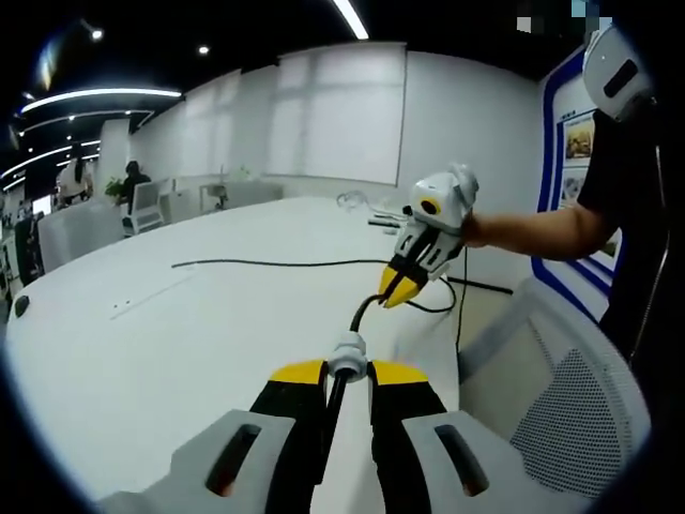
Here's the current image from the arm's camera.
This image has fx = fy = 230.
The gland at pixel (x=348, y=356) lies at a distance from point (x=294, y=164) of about 111.6 in.
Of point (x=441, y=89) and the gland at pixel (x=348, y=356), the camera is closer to the gland at pixel (x=348, y=356).
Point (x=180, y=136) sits 120.7 in from the camera.
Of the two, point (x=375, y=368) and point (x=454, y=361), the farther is point (x=454, y=361).
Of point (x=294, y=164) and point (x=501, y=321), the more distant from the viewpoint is point (x=294, y=164).
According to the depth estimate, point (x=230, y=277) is 19.0 in from the camera.
